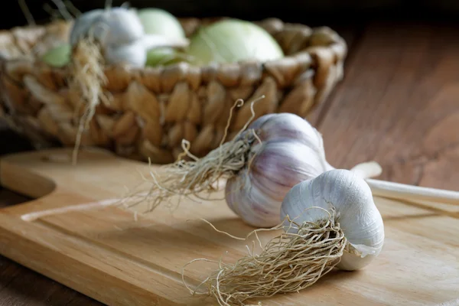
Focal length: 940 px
In the real world, the longest dimension of the white garlic bulb near (120,35) is about 8.0 cm.
The white garlic bulb near (120,35) and the purple-striped garlic bulb near (275,167) differ in depth, and the closer of them is the purple-striped garlic bulb.
Along the camera's viewing axis, the onion near (233,43) is 71.1 cm out.
A ruler laid along the onion near (233,43) would read about 6.7 cm.
